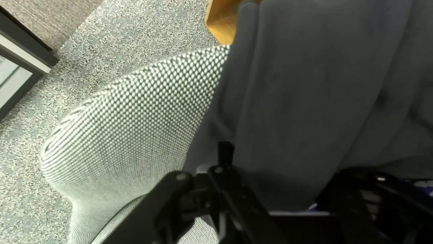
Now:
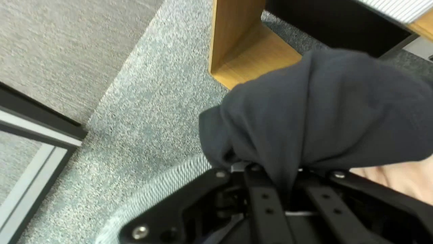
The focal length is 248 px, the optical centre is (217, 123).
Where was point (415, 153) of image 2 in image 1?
out of view
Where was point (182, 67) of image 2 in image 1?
[176, 11]
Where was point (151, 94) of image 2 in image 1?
[137, 33]
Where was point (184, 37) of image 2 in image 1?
out of view
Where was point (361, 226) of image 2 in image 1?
on the gripper
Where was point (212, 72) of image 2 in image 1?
[208, 23]
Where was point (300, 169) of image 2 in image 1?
on the gripper
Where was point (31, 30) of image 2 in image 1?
out of view
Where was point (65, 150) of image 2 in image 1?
[29, 73]
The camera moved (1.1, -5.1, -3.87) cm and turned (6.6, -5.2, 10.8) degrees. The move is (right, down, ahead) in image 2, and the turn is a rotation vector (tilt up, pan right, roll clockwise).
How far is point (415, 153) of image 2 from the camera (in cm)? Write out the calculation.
Same point in image 1: out of view, so can't triangulate
Depth ≈ 11.5 cm
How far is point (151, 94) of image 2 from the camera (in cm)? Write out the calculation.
Same point in image 1: (137, 33)
Lens distortion: small
With the camera's turn undone = (137, 33) rotated by (-6.6, 5.2, -10.8) degrees = (151, 79)
Shift in y = 79 − 94 = -15 px
Pixels from centre = 79 − 123 = -44 px
Depth = (focal length × move down − pixels from centre × move ahead) ÷ shift = (248 × (-5.1) − (-44) × (-3.87)) ÷ (-15) = (-1264.8 − 170.28) ÷ (-15) = -1435.08 ÷ (-15) = 95.7 cm
